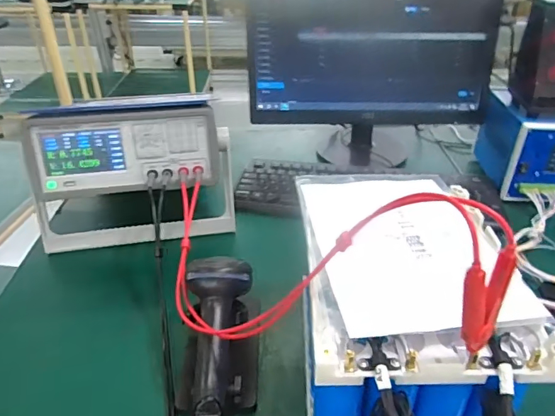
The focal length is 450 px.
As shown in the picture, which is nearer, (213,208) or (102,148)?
(102,148)

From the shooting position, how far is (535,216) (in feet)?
2.236

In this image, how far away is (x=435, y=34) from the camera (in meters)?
0.759

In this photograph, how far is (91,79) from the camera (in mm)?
2510

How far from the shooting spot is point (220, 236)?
2.262ft

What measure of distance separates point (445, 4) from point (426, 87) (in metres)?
0.153

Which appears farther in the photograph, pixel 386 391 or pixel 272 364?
pixel 272 364

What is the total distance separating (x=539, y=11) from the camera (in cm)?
64.7

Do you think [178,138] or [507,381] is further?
[178,138]

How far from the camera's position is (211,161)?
607mm

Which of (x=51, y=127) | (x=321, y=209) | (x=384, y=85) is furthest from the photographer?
(x=384, y=85)

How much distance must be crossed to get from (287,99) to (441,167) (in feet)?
1.127

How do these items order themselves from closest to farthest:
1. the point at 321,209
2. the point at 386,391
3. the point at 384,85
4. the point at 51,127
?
the point at 386,391, the point at 321,209, the point at 51,127, the point at 384,85

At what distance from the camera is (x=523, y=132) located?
666mm

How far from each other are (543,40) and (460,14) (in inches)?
7.01

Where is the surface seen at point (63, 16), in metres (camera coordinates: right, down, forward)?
(-1.045, -0.936, 2.232)

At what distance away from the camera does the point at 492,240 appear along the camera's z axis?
404 millimetres

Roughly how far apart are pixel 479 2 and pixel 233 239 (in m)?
0.573

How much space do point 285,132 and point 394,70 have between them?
1.036 ft

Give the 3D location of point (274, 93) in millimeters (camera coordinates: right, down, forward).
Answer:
(-6, -210, 819)

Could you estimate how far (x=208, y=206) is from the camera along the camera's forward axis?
0.743 m

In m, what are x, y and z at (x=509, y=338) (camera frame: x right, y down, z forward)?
(0.171, 0.097, 0.327)

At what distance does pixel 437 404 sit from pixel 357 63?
0.601m
